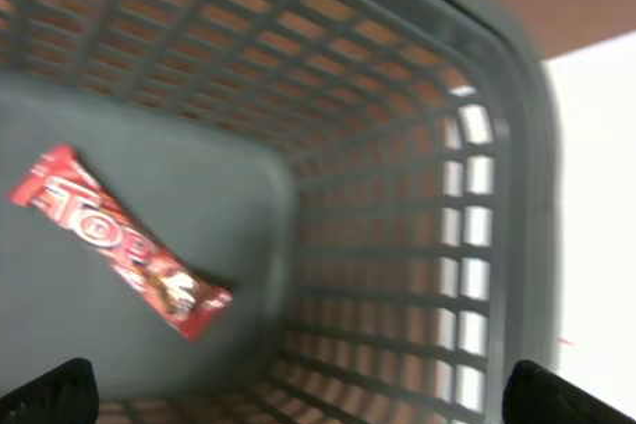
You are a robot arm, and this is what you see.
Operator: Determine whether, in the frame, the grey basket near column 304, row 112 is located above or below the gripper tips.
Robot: above
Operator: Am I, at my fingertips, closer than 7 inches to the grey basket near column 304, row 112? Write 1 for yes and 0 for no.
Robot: 0
